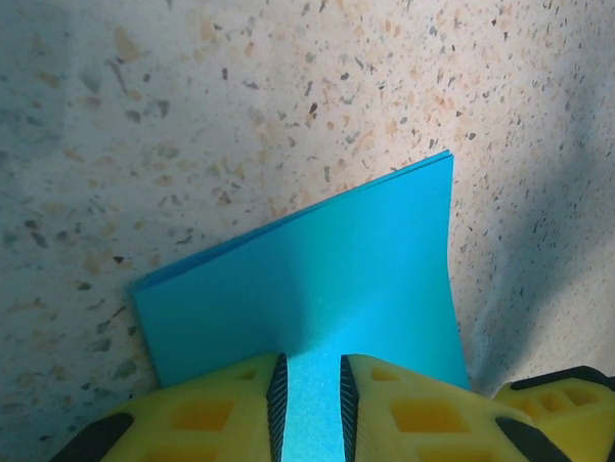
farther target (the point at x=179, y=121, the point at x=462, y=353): the point at x=462, y=353
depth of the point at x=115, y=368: 69 millimetres
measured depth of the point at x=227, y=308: 82 millimetres
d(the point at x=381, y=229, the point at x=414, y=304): 36 millimetres
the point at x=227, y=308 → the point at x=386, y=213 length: 49 millimetres
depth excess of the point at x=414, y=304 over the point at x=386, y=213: 23 millimetres
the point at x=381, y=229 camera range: 106 millimetres
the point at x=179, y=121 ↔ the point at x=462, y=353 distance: 146 millimetres
